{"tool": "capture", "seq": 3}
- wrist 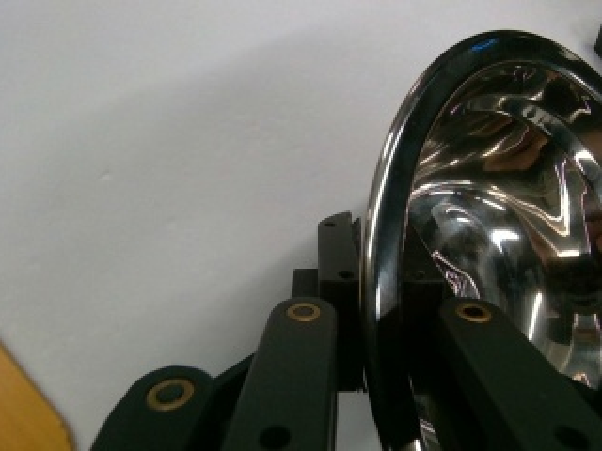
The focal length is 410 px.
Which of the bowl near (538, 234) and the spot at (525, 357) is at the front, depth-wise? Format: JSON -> {"answer": "spot at (525, 357)"}
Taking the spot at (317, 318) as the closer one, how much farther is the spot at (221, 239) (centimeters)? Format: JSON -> {"answer_cm": 7.3}
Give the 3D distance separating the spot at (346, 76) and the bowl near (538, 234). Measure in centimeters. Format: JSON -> {"answer_cm": 10.4}
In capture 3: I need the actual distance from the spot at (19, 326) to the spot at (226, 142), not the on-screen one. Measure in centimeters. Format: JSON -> {"answer_cm": 8.6}
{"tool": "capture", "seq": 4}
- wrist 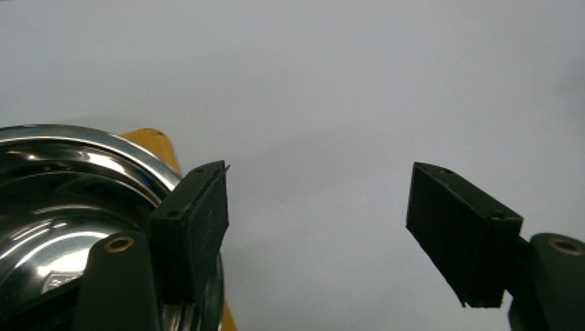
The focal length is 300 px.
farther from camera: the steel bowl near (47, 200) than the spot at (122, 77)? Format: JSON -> {"answer": false}
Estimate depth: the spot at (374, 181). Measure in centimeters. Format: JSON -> {"answer_cm": 19.9}
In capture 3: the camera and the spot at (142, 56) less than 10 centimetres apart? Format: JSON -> {"answer": false}
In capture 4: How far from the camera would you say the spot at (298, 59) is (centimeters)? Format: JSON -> {"answer_cm": 22.4}
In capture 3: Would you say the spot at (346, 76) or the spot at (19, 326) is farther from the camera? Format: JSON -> {"answer": "spot at (346, 76)"}
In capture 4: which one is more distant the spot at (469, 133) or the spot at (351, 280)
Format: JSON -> {"answer": "spot at (469, 133)"}
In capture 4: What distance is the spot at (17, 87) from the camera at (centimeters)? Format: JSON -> {"answer_cm": 17.5}
